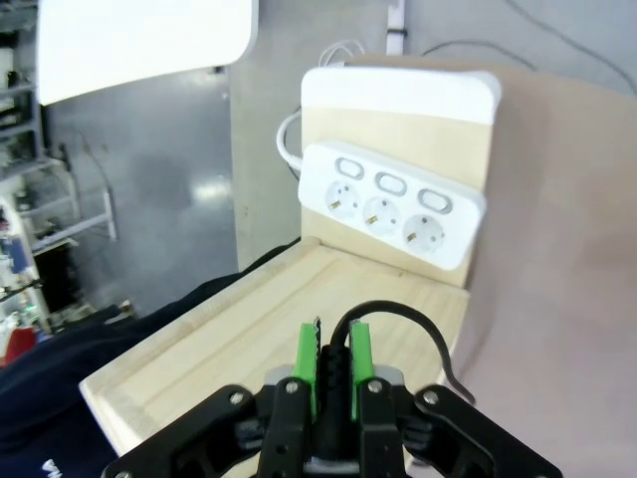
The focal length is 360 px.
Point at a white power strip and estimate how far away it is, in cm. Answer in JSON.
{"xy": [414, 209], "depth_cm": 30.4}
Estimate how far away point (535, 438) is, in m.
0.405
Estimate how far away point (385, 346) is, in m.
0.267
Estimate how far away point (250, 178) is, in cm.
183.9
